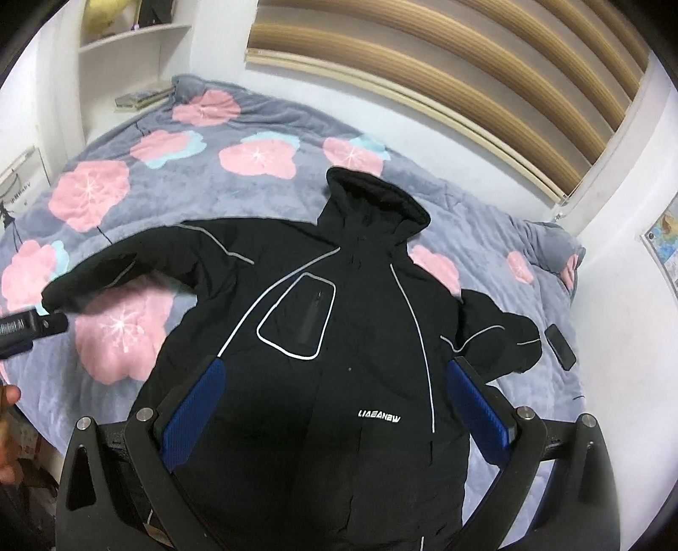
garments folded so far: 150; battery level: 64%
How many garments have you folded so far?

I have folded 150 garments so far.

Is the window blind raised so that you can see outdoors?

No, it's covering the window.

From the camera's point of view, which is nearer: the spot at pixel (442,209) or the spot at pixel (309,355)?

The spot at pixel (309,355).

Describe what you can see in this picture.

A black hooded jacket with pale piping is spread out on a bed with a grey-blue, pink-flowered cover, beneath a window with a striped brown blind, with gripper jaws in the foreground.

